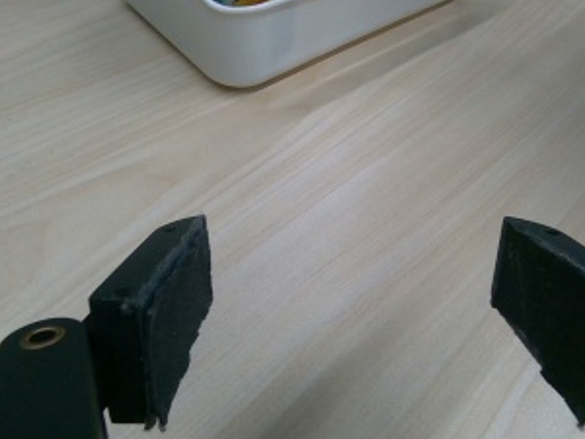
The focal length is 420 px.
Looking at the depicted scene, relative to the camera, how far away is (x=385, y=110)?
22.7 cm

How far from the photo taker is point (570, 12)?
11.78 inches

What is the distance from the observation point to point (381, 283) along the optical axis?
0.554 feet

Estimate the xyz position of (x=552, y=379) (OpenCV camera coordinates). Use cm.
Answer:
(5.0, 3.1, 7.9)

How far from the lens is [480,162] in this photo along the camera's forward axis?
0.209 m

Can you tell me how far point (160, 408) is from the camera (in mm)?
72

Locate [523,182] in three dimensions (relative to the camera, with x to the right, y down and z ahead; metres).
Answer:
(0.115, -0.018, 0.204)

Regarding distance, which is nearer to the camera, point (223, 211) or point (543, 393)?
point (543, 393)

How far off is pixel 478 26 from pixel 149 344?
0.302 m

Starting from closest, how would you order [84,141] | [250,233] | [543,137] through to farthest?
[250,233] → [84,141] → [543,137]

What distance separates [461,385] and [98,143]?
18.6 cm

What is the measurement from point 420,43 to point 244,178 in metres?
0.155

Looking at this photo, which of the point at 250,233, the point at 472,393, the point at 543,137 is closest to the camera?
the point at 472,393

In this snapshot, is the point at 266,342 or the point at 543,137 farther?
the point at 543,137

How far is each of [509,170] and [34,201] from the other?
0.722 ft

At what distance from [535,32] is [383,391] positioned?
0.886 feet

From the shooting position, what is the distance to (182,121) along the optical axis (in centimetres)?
21.3

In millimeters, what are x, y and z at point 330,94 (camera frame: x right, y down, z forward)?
(21, -69, 231)

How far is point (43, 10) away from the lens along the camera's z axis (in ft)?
0.845

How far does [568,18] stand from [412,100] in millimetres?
168

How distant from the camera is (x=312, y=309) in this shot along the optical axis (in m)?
0.162

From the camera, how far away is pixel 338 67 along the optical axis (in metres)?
0.245

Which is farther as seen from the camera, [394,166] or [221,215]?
[394,166]
